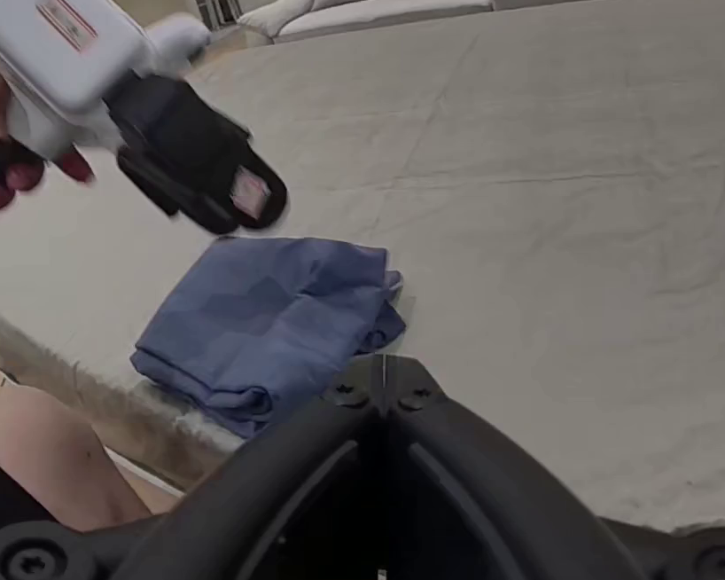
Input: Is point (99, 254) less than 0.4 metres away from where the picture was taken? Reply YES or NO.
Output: NO
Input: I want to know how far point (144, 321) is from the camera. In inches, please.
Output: approximately 20.4 inches
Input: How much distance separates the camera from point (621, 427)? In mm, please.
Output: approximately 297 millimetres
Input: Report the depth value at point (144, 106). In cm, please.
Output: approximately 24.0 centimetres
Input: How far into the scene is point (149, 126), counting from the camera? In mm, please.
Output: approximately 238 millimetres
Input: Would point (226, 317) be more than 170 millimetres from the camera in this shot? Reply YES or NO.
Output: YES
